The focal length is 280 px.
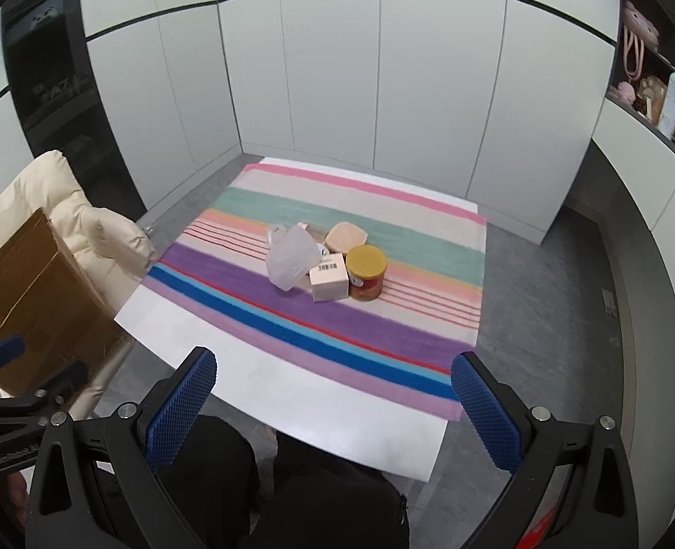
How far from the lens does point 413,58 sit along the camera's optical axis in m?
0.84

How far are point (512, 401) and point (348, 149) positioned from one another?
1418 mm

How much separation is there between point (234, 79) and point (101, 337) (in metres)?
1.52

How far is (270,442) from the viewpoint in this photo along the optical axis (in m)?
0.68

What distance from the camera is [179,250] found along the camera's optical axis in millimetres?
487

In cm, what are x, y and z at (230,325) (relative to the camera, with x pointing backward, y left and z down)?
(-39.1, 15.6, 7.6)

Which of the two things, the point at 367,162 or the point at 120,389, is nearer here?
the point at 120,389

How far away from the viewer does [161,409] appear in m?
0.07

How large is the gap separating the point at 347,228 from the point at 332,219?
7.2cm

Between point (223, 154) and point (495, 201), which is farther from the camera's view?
point (223, 154)

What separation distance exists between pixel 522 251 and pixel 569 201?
2.469 ft

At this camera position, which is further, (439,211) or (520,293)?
(520,293)

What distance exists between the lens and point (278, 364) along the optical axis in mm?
355

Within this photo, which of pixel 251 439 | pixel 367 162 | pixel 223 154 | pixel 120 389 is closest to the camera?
pixel 251 439

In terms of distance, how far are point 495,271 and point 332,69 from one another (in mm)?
1125

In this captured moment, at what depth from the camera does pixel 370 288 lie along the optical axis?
0.39 meters

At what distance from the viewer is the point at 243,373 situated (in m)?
0.35

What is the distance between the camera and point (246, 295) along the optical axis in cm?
42.4

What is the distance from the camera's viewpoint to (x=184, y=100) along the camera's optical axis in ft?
3.59

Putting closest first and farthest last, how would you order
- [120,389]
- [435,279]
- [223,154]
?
[435,279], [120,389], [223,154]

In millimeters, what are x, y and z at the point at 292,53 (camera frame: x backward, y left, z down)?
(-1015, 204, -1037)

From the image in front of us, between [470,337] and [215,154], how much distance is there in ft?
5.40

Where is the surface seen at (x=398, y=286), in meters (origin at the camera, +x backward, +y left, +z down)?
(-0.433, -0.094, 0.018)
